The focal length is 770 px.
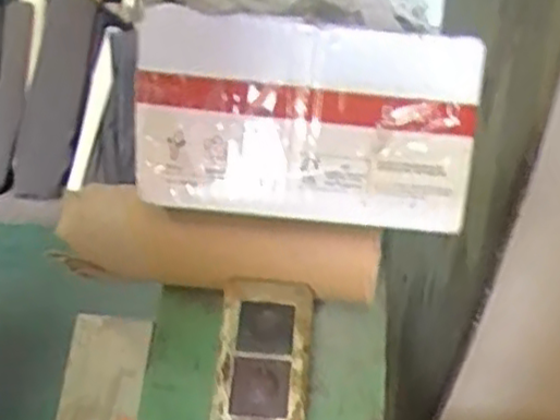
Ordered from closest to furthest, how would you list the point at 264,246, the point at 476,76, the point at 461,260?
the point at 476,76 → the point at 264,246 → the point at 461,260

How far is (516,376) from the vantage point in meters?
0.534

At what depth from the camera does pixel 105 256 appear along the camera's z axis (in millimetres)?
377

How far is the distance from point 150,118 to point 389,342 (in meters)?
0.166

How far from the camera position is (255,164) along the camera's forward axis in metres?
0.341

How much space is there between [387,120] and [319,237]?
6.5cm

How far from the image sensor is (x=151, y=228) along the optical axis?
0.358 meters

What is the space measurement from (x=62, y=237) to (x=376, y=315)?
0.158m

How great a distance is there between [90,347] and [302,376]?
116 mm

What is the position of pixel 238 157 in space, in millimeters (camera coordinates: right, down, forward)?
(-18, -23, 339)

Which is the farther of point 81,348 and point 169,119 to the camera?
point 81,348

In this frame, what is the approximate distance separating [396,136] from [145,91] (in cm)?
11.0

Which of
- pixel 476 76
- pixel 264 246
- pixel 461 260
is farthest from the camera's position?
pixel 461 260

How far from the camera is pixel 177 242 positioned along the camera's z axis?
0.367m

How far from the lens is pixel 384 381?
37.9 centimetres

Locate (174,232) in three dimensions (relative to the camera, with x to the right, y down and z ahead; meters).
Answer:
(-0.049, 0.011, 0.361)

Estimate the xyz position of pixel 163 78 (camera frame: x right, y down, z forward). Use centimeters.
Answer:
(-4.9, -5.6, 33.4)

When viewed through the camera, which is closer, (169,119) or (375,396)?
(169,119)

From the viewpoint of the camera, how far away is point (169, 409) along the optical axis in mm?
374

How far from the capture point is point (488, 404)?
0.559 m

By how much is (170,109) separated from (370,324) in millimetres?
146

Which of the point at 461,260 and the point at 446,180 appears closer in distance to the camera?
the point at 446,180

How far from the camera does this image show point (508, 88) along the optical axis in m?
0.492
